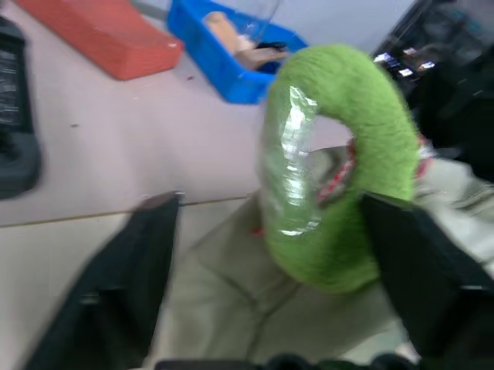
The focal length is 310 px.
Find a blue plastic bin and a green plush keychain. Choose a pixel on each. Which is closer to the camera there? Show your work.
Blue plastic bin: at (241, 85), depth ~ 43.6 cm
Green plush keychain: at (319, 246), depth ~ 10.8 cm
Depths: 10.8 < 43.6
Closer: green plush keychain
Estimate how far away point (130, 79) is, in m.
0.371
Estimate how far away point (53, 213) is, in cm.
21.5
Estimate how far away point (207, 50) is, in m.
0.454
